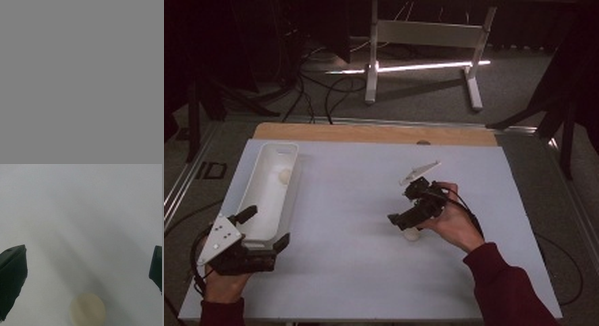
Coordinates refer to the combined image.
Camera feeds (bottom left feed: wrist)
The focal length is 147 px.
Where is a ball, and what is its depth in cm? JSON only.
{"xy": [87, 310], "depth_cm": 14.6}
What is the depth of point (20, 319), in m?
0.18
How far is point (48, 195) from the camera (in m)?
0.23
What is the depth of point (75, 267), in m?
0.20
